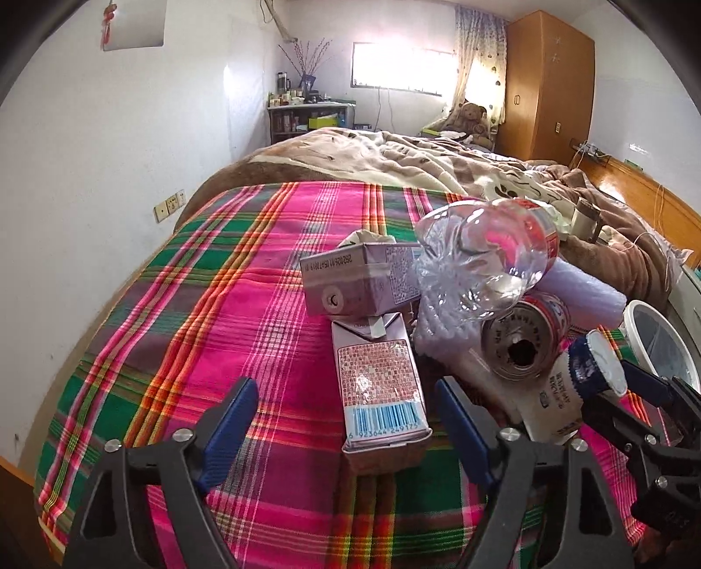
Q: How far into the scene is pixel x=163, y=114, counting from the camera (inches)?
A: The camera is 32.1 inches from pixel x=163, y=114.
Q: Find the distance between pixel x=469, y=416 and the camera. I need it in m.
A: Approximately 0.081 metres.
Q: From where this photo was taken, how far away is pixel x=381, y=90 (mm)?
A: I'd say 1948 millimetres.
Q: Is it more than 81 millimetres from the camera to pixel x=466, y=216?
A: yes
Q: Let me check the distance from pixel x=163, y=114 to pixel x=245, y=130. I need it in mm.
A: I'd say 882 millimetres.
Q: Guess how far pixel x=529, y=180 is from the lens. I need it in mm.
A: It's about 709 millimetres away.
